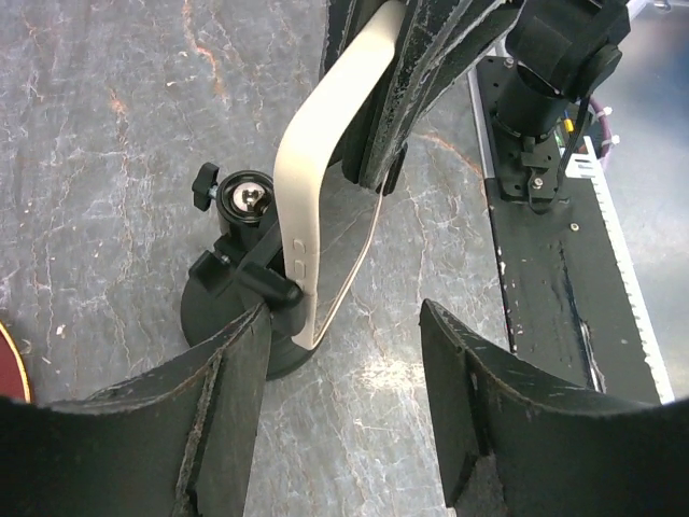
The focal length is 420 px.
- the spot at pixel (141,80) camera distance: 433 millimeters
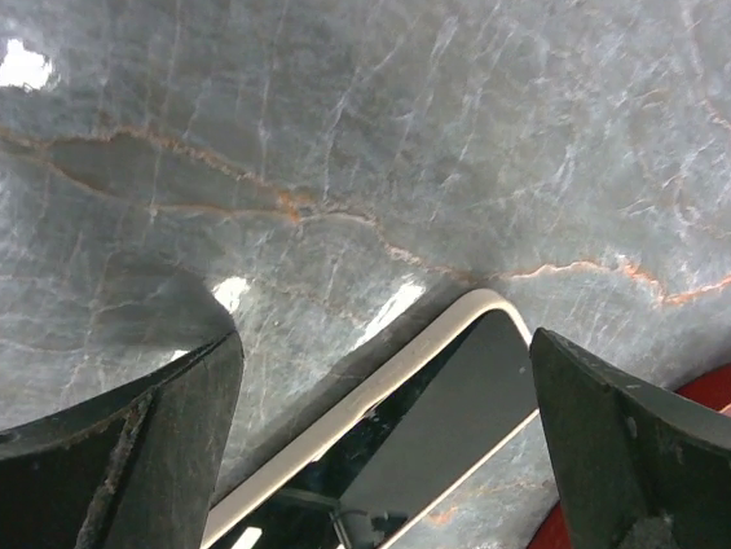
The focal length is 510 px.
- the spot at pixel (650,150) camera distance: 189 millimeters
